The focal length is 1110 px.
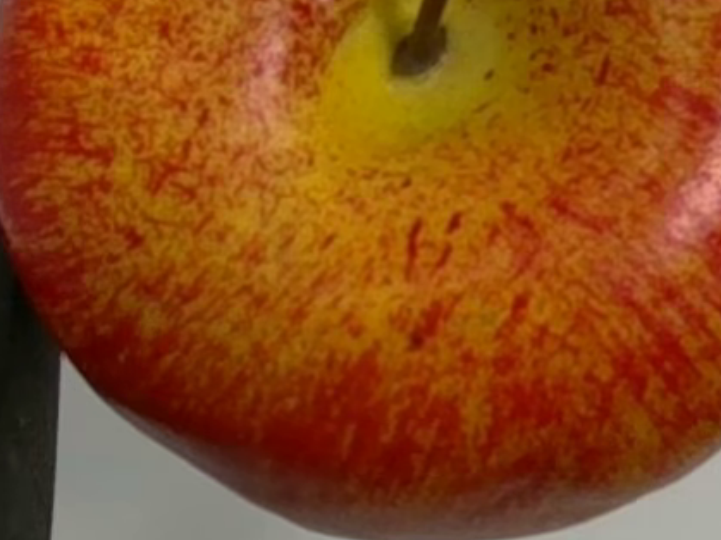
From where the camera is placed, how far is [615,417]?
74 mm

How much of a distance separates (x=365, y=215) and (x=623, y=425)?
2.2cm

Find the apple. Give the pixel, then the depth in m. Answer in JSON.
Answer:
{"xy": [436, 86], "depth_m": 0.080}

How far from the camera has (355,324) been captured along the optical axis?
0.240ft

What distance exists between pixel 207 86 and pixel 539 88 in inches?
0.92

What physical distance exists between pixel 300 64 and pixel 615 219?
0.081 feet

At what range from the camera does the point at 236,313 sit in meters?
0.07

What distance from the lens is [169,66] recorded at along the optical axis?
3.06 inches

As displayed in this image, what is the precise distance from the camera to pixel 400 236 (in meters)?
0.07

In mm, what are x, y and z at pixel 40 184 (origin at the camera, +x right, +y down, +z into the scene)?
(-23, -6, 80)

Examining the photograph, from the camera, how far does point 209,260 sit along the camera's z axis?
75 millimetres

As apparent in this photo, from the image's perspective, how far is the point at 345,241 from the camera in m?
0.07

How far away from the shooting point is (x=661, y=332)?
0.07 m

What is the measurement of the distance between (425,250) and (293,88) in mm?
15

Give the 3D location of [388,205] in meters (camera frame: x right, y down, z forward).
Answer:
(0.002, -0.005, 0.076)
